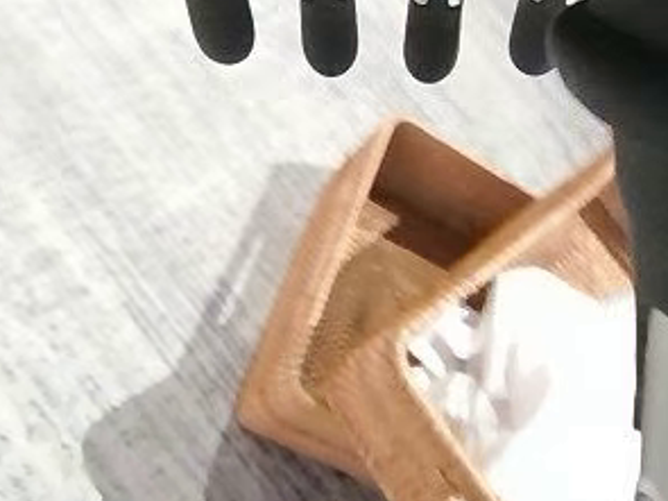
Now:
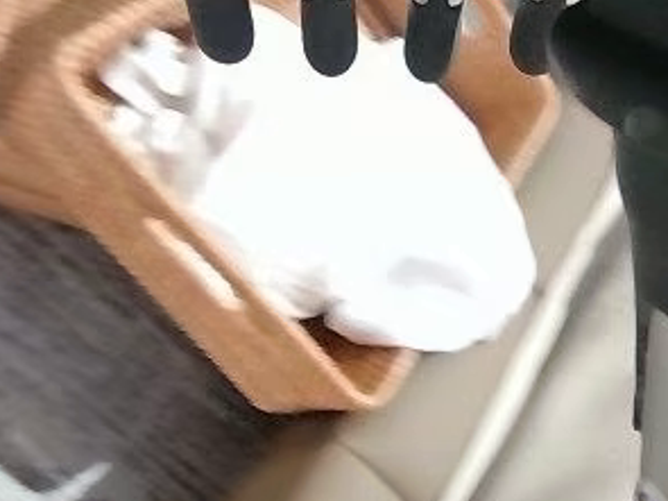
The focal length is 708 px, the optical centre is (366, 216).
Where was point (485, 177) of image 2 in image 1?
out of view
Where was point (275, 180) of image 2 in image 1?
[568, 459]
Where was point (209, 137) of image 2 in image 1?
[499, 403]
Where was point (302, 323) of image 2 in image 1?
out of view
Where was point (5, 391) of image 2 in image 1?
out of view
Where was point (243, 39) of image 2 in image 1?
on the gripper
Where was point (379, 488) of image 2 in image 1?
out of view
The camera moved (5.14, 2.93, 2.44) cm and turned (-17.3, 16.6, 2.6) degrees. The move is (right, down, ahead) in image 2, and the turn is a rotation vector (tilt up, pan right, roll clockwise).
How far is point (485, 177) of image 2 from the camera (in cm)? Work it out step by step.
In image 1: out of view, so can't triangulate
Depth ≈ 54.8 cm
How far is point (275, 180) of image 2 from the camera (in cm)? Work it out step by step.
In image 1: (568, 459)
Lens distortion: small
Corrected for the turn = (568, 459) rotated by (17.3, -16.6, -2.6) degrees = (357, 226)
Disparity in x = 357 − 275 = 82 px
Pixels from centre = 357 − 366 = -9 px
Depth = (focal length × move right − pixels from centre × move ahead) / disparity = (708 × 5.14 − (-9) × 2.44) / 82 = (3639.12 − (-21.96)) / 82 = 3661.08 / 82 = 44.6 cm
